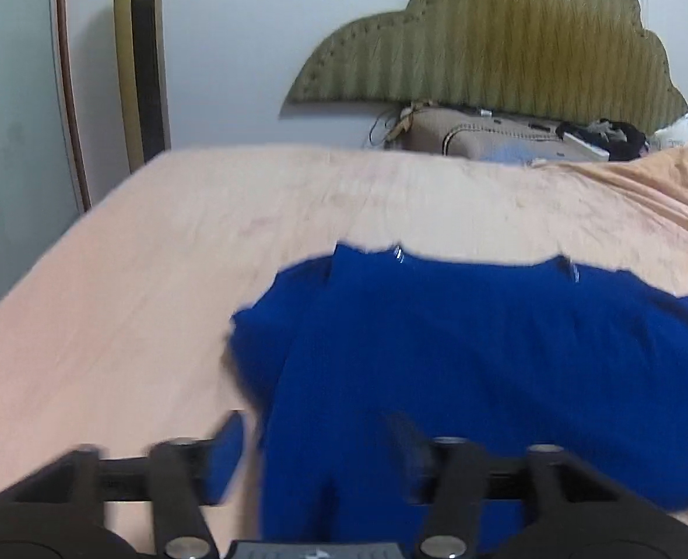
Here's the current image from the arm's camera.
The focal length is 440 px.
Which one's further back, the pink bedsheet located at column 100, row 289 or the headboard located at column 491, row 39?
=> headboard
Depth of the spot at column 557, row 327 from the viewer in centimetres? Digits only.
=> 32.5
Depth check: which is nearer the camera, the spot at column 662, row 146 or the spot at column 635, row 401?
=> spot at column 635, row 401
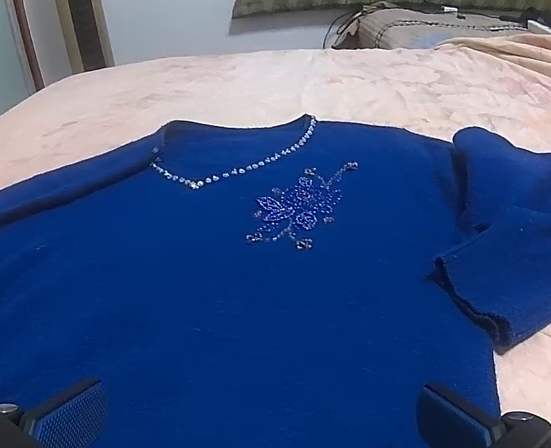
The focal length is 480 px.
Which one's further back, the beaded neckline located at column 235, row 171 or the long-sleeved sweater located at column 210, row 303?
=> beaded neckline
Depth of the spot at column 473, row 141 from the viewer in centimetres? Digits only.
=> 35.6
Depth check: which is nearer the camera, the beaded flower motif located at column 300, row 215 or the spot at column 370, row 10?
=> beaded flower motif located at column 300, row 215
